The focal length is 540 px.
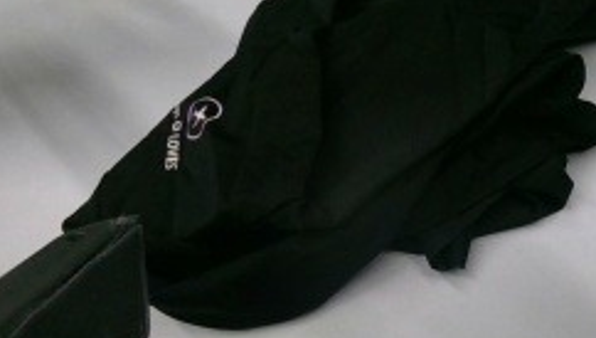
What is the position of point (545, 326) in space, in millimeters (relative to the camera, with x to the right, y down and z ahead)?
(90, 58, 185)

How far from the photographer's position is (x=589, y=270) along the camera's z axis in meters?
0.195

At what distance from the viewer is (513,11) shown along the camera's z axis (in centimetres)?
24.0

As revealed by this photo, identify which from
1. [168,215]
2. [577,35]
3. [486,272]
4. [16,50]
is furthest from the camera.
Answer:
[16,50]

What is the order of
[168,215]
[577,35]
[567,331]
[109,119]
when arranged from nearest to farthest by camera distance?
[567,331] → [168,215] → [577,35] → [109,119]

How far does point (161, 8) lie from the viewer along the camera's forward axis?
1.303 ft

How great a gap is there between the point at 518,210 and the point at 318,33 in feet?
0.380

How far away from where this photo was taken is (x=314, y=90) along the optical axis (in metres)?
0.223

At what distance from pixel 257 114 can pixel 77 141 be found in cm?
13.5

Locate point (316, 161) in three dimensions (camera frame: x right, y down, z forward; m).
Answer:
(0.008, -0.003, 0.209)

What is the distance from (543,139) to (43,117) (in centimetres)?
28.2

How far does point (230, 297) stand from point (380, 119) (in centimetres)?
9.1

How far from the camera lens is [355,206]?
0.196m

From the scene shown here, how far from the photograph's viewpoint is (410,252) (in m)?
0.218

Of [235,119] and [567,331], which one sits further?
[235,119]

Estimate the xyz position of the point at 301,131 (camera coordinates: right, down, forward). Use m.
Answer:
(0.002, -0.015, 0.216)

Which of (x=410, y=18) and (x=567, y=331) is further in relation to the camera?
(x=410, y=18)

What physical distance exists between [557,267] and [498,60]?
89mm

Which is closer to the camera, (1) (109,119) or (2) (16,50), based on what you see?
(1) (109,119)

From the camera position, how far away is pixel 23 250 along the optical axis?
268mm

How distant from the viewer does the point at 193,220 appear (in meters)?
0.219

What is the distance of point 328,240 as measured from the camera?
0.648ft

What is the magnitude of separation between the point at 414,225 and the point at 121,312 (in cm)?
15.0
